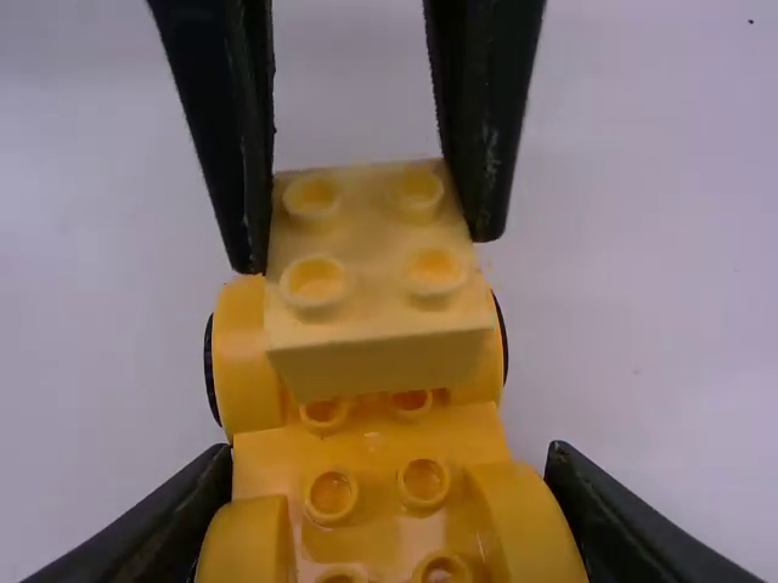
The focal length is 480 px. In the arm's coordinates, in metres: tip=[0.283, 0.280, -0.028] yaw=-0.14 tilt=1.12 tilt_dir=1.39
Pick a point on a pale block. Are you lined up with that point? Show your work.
Pale block: pixel (371, 273)
Going straight down, the gripper lands at: (393, 471)
Gap right in the picture ~ -0.005 m
Gap up in the picture ~ 0.016 m
Picture right, in the arm's axes = (cos(yaw), sin(yaw)) = (cos(-0.14), sin(-0.14)) = (0.990, -0.140)
Picture up, in the arm's axes = (-sin(yaw), cos(yaw)) = (0.140, 0.990)
Move = gap right * picture right + gap up * picture up = -0.005 * (0.990, -0.140) + 0.016 * (0.140, 0.990) = (-0.003, 0.017) m
Target = tip + move = (0.283, 0.280) + (-0.003, 0.017) = (0.280, 0.297) m
Distance to move = sqrt((-0.003)**2 + 0.017**2) = 0.017 m
Lined up (within 0.02 m)? 0.017 < 0.02, so yes
